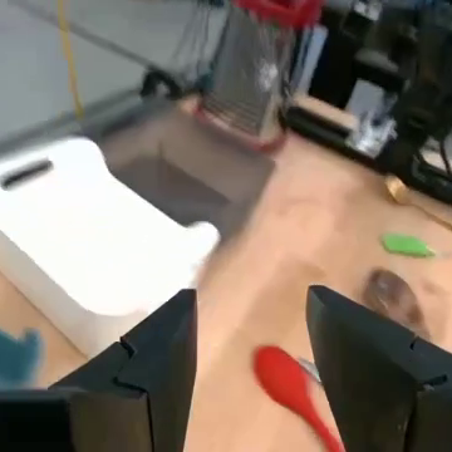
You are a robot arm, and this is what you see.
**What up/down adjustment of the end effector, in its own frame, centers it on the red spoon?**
18.1 cm down in the tool frame.

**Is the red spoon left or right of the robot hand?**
Right, that's it.

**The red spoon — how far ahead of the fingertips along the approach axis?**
About 18.6 cm.

